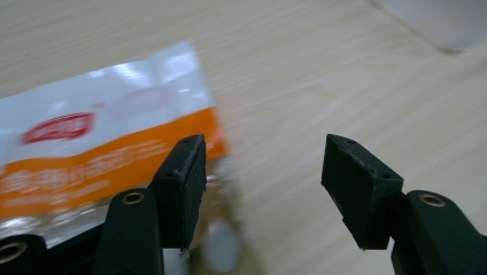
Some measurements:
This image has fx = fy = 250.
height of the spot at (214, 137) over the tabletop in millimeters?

37 millimetres

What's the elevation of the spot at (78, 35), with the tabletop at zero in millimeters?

0 millimetres

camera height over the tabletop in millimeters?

179 millimetres

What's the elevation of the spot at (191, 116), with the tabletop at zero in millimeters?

36 millimetres

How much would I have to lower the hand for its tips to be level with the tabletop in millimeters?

77 millimetres

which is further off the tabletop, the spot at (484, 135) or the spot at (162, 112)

the spot at (162, 112)

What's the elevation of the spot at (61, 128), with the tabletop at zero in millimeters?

33 millimetres

